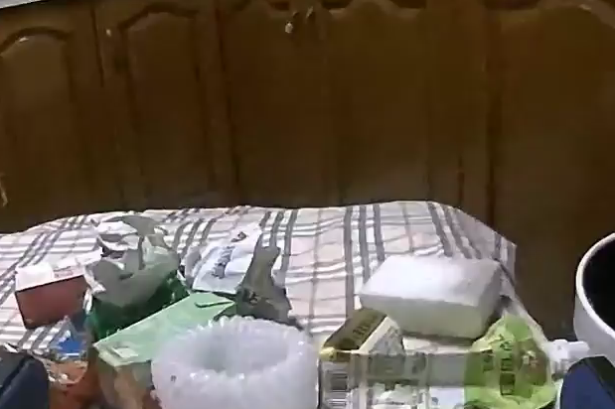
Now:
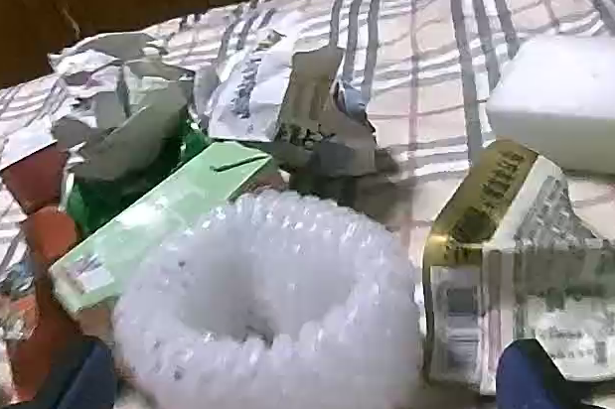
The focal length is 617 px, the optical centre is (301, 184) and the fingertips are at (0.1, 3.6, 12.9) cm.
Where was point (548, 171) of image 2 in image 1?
[391, 324]
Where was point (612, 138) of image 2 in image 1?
[431, 311]
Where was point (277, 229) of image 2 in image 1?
[245, 331]
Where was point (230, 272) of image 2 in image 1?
[215, 354]
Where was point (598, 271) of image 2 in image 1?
[413, 370]
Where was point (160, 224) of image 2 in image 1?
[165, 330]
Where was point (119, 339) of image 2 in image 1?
[154, 378]
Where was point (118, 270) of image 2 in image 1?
[141, 350]
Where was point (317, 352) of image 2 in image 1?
[268, 379]
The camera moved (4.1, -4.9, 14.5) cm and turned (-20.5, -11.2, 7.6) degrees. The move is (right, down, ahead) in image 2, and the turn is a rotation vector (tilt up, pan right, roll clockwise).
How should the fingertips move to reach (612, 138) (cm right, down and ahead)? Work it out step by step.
Same point in image 1: (431, 311)
Lens distortion: too large to triangulate
Depth ≈ 18.0 cm
Right of the camera ≈ 10.0 cm
Down from the camera ≈ -1.5 cm
Offset = (right, down, depth) − fingertips = (10.0, -1.5, 18.0) − (0.1, 3.6, 12.9) = (9.9, -5.1, 5.1) cm
Between the fingers? no
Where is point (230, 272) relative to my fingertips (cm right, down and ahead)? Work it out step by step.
Same point in image 1: (215, 354)
Lens distortion: small
Without the rotation = (215, 354) rotated by (20.5, 11.2, -7.6) degrees = (346, 130)
Shift in y = 130 − 272 = -142 px
Pixels from centre = 130 − 184 = -54 px
Depth = (focal length × move down − pixels from centre × move ahead) ÷ shift = (617 × (-4.9) − (-54) × 14.5) ÷ (-142) = (-3023.3 − (-783)) ÷ (-142) = -2240.3 ÷ (-142) = 15.8 cm
Right of the camera = (x − centre x) × depth ÷ focal length = (230 − 301) × 15.8 ÷ 617 = -1.8 cm
Down from the camera = (y − centre y) × depth ÷ focal length = (272 − 184) × 15.8 ÷ 617 = 2.3 cm
Offset = (right, down, depth) − fingertips = (-1.8, 2.3, 15.8) − (0.1, 3.6, 12.9) = (-1.9, -1.3, 2.9) cm
Between the fingers? no
